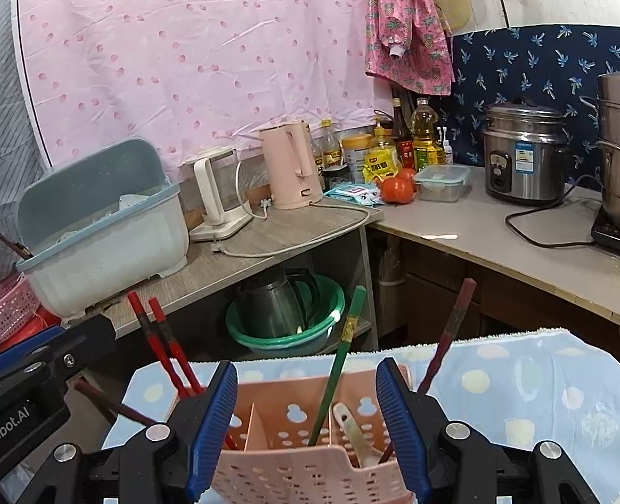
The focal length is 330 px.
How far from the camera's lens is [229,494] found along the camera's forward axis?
227 mm

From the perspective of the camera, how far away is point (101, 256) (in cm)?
57.3

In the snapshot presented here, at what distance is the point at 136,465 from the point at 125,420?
0.445 metres

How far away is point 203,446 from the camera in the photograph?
0.233 feet

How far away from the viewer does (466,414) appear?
0.960ft

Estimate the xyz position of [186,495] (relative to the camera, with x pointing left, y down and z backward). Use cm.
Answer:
(2.8, 5.4, -5.5)

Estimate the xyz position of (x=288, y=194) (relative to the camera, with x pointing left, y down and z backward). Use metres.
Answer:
(0.059, -0.162, -0.926)

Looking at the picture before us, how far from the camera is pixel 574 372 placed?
0.282 metres

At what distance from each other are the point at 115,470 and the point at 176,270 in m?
0.691

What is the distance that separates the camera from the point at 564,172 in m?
0.667

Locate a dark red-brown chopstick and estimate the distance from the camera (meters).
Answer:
[445, 343], 0.203 meters

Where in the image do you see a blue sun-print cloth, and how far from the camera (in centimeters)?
(543,407), 26.3 centimeters

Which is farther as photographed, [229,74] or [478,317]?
[229,74]

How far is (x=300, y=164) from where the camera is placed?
87.5 cm

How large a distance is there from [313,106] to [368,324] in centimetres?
73.7

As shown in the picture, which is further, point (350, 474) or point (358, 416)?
point (358, 416)

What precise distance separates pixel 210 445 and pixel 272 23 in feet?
3.713

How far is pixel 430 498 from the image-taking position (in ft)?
0.184

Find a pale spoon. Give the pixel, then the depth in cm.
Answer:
(354,435), 24.4 cm

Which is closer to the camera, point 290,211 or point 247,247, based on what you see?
point 247,247
